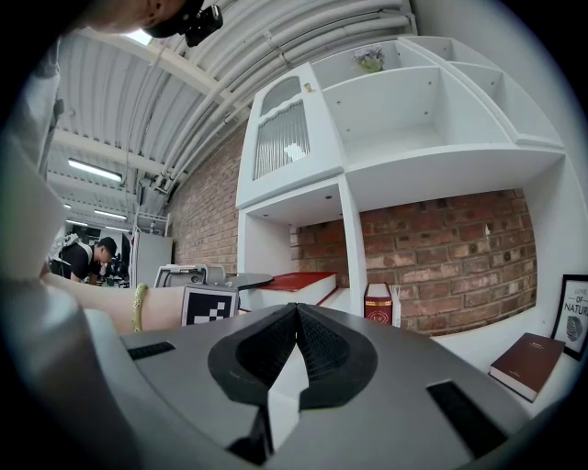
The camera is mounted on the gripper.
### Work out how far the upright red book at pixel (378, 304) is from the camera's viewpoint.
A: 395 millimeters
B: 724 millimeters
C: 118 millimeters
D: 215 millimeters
D

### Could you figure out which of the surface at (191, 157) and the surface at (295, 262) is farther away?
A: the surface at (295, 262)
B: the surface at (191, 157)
B

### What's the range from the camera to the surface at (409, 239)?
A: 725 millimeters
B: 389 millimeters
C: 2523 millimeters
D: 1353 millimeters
B

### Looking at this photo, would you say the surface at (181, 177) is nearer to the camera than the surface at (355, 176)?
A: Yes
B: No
B

